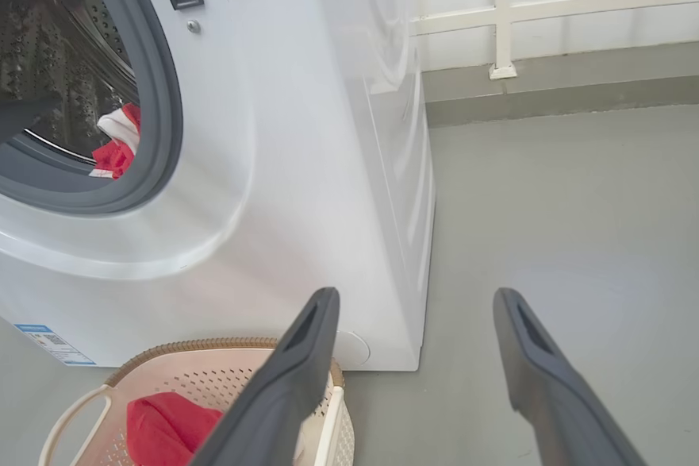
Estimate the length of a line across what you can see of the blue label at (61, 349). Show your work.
True span ≈ 9.9 cm
Edges: (27, 324), (83, 366)
Apparent span = √((83 - 27)² + (366 - 324)²) = 70 px
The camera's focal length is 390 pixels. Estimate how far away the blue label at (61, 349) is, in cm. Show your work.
Depth = focal length × true span / apparent span = 390 × 9.9 / 70 = 55.2 cm
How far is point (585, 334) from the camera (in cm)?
49.0
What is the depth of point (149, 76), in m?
0.27
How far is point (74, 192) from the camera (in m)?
0.35
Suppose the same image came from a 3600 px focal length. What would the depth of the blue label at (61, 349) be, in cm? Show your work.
Depth = focal length × true span / apparent span = 3600 × 9.9 / 70 = 509.1 cm
